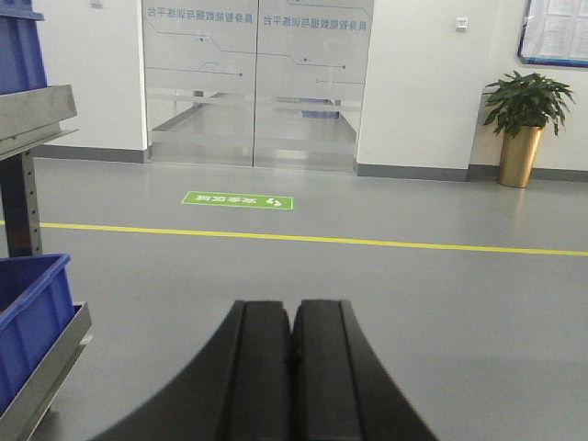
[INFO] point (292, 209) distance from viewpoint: 296 centimetres
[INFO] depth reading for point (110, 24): 357 centimetres
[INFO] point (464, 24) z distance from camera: 355 centimetres
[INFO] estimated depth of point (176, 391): 9 centimetres
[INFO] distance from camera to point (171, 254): 224 centimetres
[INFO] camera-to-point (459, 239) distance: 264 centimetres
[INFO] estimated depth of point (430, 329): 177 centimetres
